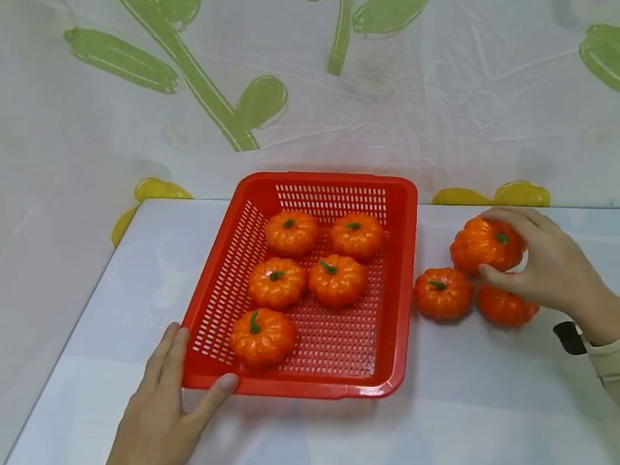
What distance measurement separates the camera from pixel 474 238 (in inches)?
18.47

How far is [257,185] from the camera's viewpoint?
674mm

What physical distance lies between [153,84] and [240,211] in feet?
0.691

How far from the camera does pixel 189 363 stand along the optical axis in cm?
51.5

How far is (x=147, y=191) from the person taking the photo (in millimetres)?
806

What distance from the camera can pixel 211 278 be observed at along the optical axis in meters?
0.584

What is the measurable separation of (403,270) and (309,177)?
0.226 metres

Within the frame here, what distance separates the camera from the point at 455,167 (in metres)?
0.645

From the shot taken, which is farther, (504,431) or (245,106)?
(245,106)

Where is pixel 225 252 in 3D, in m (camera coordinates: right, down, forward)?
(-0.108, 0.029, 0.606)

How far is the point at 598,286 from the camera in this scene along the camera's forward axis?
0.378m

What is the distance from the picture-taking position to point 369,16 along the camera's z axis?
48.9cm

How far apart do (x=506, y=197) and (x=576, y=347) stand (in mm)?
321

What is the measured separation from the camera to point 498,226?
1.550 ft

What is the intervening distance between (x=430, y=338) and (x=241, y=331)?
0.250 meters

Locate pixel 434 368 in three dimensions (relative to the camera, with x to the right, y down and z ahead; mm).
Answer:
(163, 202, 541)

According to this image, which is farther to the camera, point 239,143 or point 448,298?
point 239,143

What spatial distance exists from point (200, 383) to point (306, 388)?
116 millimetres

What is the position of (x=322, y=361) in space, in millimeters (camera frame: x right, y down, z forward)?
(17, 196, 588)

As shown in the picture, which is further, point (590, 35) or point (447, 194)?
point (447, 194)

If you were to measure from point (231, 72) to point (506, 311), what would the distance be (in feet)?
1.645
